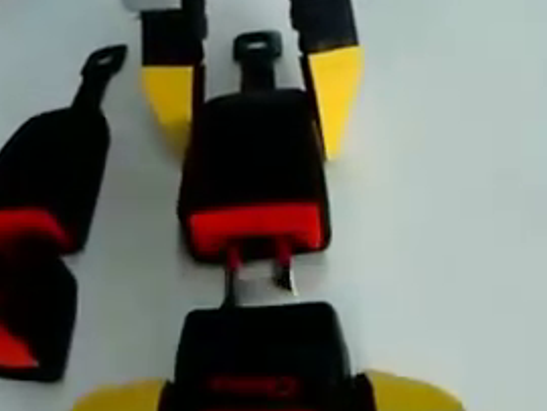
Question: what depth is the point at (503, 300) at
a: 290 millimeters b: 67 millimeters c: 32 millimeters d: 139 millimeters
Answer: d

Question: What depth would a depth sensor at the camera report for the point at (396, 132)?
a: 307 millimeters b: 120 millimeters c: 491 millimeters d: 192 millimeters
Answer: d

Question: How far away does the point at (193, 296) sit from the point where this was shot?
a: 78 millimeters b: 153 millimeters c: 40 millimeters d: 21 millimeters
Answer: b

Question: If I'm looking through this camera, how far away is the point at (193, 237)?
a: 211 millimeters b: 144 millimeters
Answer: b

